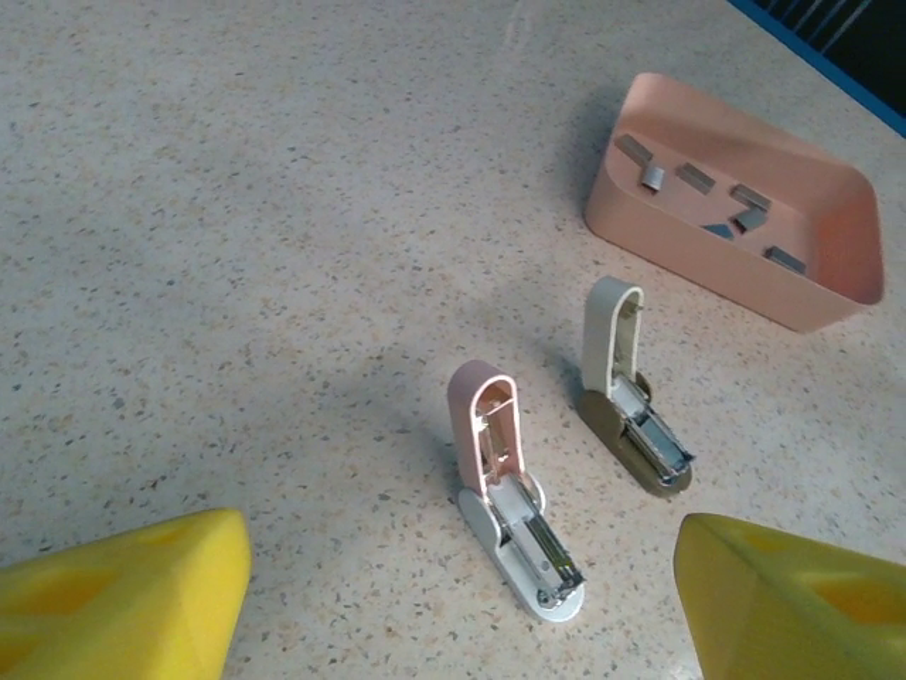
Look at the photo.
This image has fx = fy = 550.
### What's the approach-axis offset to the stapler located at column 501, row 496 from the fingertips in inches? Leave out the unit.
4.1

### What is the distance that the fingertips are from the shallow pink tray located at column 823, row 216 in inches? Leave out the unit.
16.6

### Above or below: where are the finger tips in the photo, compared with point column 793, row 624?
above

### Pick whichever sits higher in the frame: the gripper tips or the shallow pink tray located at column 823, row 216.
the shallow pink tray located at column 823, row 216

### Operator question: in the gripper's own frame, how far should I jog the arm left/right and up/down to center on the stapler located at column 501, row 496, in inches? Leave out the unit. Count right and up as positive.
0.7, -3.4

